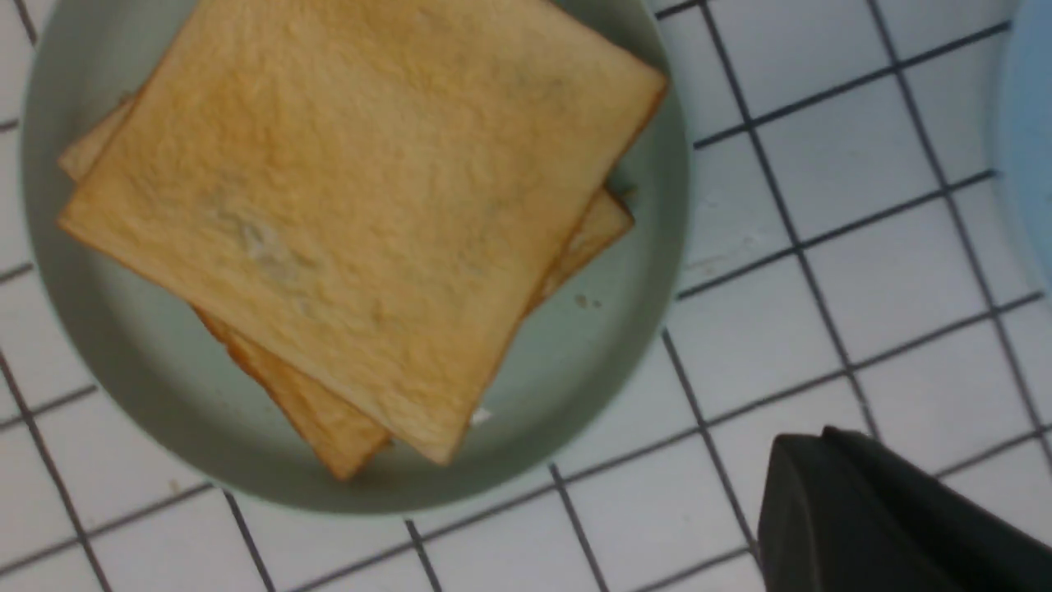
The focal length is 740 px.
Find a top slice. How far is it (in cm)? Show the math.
Pixel: (366, 146)
Opposite edges: (177, 36), (547, 267)
Apparent size = √((547 - 177)² + (267 - 36)²) = 436 px
Physical size ≈ 12.8 cm
Distance = focal length × physical size / apparent size = 740 × 12.8 / 436 = 21.7 cm
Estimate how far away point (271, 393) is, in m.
0.22
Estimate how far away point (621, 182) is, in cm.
23.5
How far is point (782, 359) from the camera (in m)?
0.24
